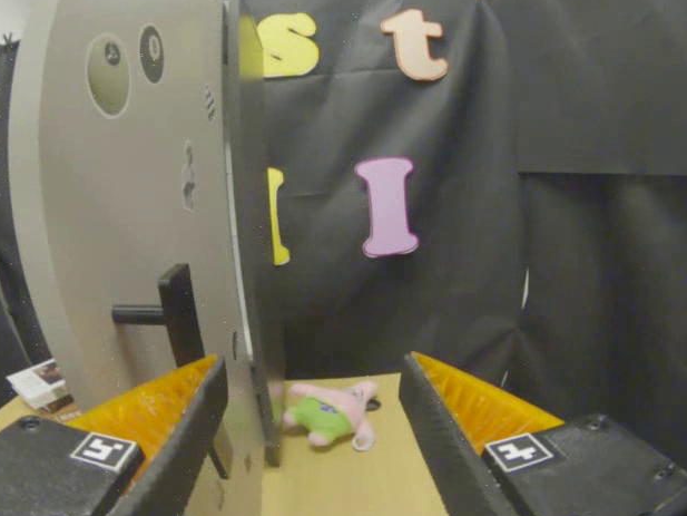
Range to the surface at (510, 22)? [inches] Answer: 29.6 inches
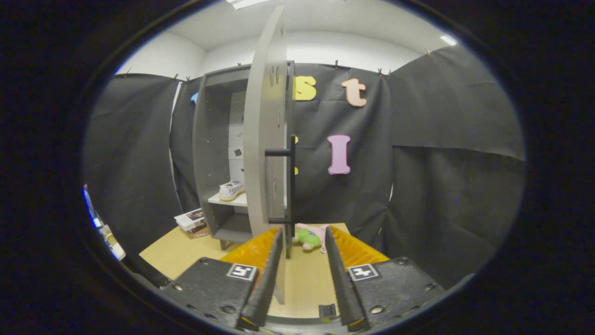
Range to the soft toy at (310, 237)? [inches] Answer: 26.5 inches
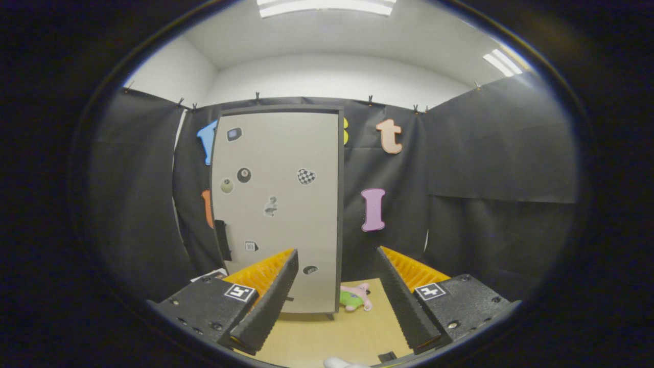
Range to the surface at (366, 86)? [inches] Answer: 39.5 inches
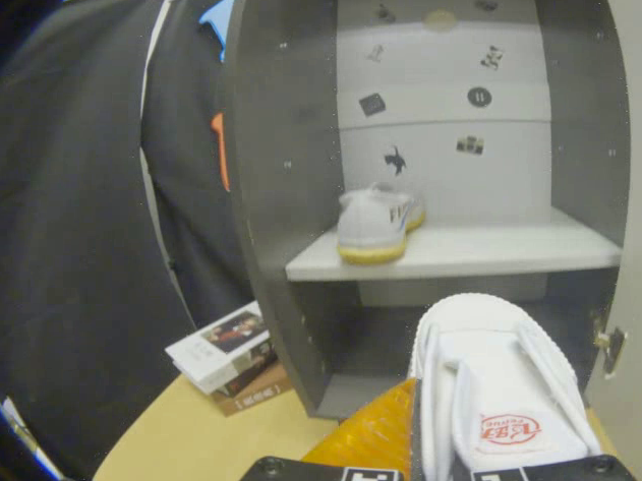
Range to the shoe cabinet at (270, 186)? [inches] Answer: 12.9 inches
